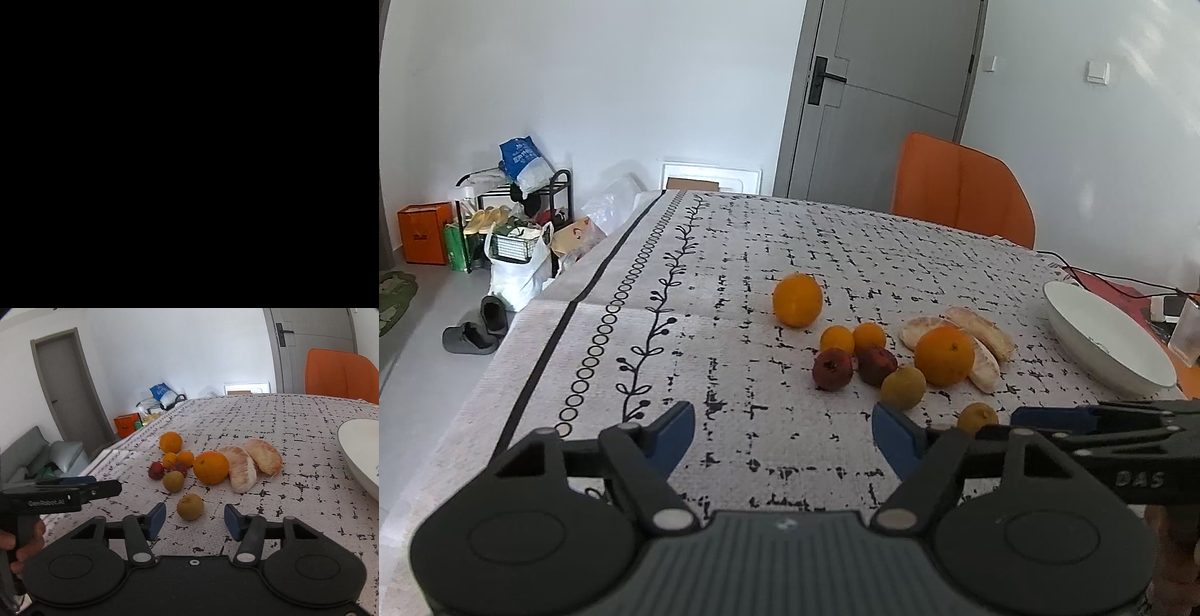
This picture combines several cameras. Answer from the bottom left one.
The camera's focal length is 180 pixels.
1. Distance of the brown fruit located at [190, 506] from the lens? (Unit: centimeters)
approximately 17.1 cm
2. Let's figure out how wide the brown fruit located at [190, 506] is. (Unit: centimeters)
approximately 2.8 cm
